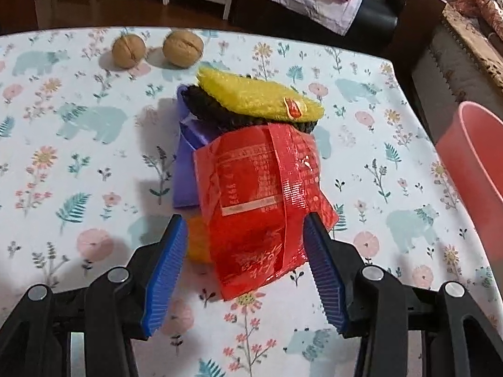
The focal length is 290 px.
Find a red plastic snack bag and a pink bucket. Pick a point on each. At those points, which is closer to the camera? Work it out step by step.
Red plastic snack bag: at (256, 176), depth: about 13.5 cm
Pink bucket: at (476, 163), depth: about 22.1 cm
Depths: 13.5 < 22.1
Answer: red plastic snack bag
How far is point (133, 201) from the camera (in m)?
0.172
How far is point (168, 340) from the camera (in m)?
0.123
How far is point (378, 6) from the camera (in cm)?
107.6
